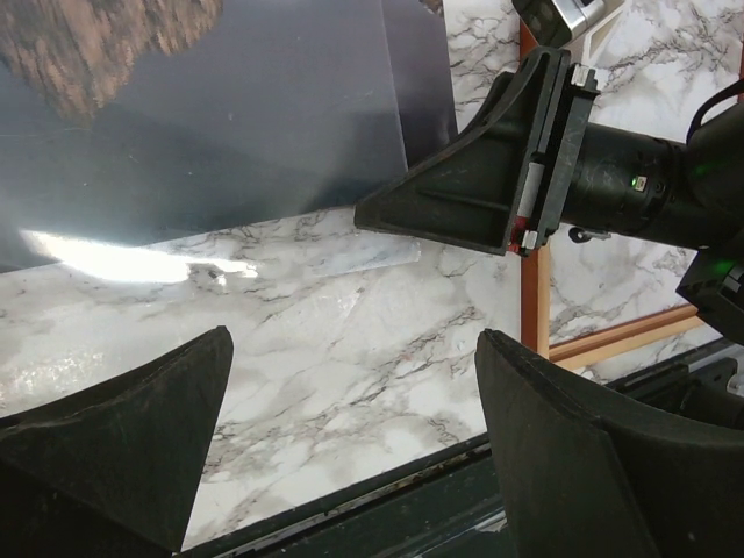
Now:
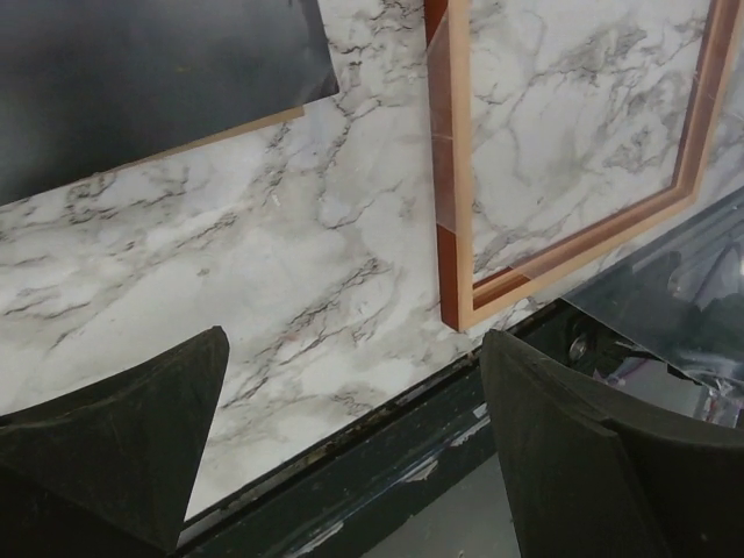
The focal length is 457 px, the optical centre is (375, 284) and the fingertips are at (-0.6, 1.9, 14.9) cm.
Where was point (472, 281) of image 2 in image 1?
[548, 342]
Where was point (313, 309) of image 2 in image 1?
[425, 337]
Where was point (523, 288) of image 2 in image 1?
[585, 356]
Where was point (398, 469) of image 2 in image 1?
[473, 515]
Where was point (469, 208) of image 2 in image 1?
[546, 280]
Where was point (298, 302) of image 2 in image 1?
[416, 329]
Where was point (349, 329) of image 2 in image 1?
[449, 361]
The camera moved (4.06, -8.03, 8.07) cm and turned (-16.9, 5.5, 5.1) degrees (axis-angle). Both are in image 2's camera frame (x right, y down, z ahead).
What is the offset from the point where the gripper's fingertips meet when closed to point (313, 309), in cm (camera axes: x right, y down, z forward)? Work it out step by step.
Match in image 1: (425, 337)
Lens distortion: small
Corrected for the turn = (425, 337) rotated by (16.9, -5.5, -5.1) degrees = (379, 198)
Disparity in y = 198 − 309 = -111 px
Pixels from centre = 198 − 284 = -86 px
Depth = (focal length × move down − pixels from centre × move ahead) ÷ disparity = (457 × (-8.03) − (-86) × 8.07) ÷ (-111) = (-3669.71 − (-694.02)) ÷ (-111) = -2975.69 ÷ (-111) = 26.8 cm
Right of the camera = (x − centre x) × depth ÷ focal length = (313 − 375) × 26.8 ÷ 457 = -3.6 cm
Down from the camera = (y − centre y) × depth ÷ focal length = (309 − 284) × 26.8 ÷ 457 = 1.5 cm
Offset = (right, down, depth) − fingertips = (-3.6, 1.5, 26.8) − (-0.6, 1.9, 14.9) = (-3.0, -0.4, 11.9) cm
If I closed now, would that point be between the fingertips? no
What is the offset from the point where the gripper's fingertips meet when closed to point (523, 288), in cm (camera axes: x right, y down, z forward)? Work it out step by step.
Match in image 1: (585, 356)
Lens distortion: small
Corrected for the turn = (585, 356) rotated by (16.9, -5.5, -5.1) degrees = (534, 204)
Disparity in y = 204 − 288 = -84 px
Pixels from centre = 204 − 284 = -80 px
Depth = (focal length × move down − pixels from centre × move ahead) ÷ disparity = (457 × (-8.03) − (-80) × 8.07) ÷ (-84) = (-3669.71 − (-645.6)) ÷ (-84) = -3024.11 ÷ (-84) = 36.0 cm
Right of the camera = (x − centre x) × depth ÷ focal length = (523 − 375) × 36.0 ÷ 457 = 11.7 cm
Down from the camera = (y − centre y) × depth ÷ focal length = (288 − 284) × 36.0 ÷ 457 = 0.3 cm
Offset = (right, down, depth) − fingertips = (11.7, 0.3, 36.0) − (-0.6, 1.9, 14.9) = (12.3, -1.6, 21.1) cm
If I closed now, would that point be between the fingertips? no
